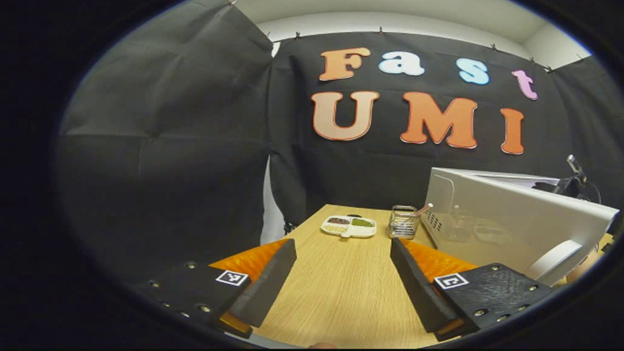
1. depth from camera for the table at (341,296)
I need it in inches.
10.7in
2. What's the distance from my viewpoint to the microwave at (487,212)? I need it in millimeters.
214mm
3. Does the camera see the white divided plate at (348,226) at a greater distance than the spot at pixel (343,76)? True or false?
False
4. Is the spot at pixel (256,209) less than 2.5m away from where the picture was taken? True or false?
True
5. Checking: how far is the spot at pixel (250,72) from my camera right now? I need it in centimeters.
88.7cm
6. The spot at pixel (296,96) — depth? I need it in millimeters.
1026mm
